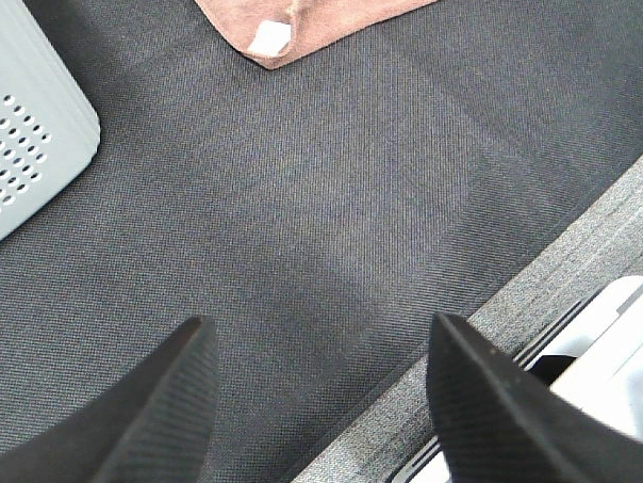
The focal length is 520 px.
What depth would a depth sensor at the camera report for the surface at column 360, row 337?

12.8 inches.

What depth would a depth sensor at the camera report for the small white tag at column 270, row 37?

15.5 inches.

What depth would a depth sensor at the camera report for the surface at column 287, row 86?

15.1 inches.

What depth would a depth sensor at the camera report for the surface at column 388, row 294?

13.1 inches.

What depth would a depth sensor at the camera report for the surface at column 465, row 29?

15.8 inches.

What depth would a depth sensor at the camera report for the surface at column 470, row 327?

4.3 inches.

